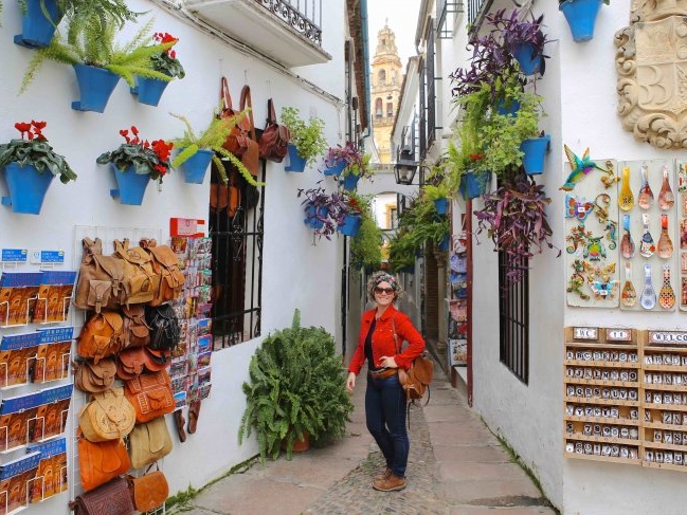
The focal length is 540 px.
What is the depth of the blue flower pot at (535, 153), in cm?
431.2
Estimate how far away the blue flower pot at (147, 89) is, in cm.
376.0
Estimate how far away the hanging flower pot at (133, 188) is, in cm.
355.0
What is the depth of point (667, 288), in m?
3.895
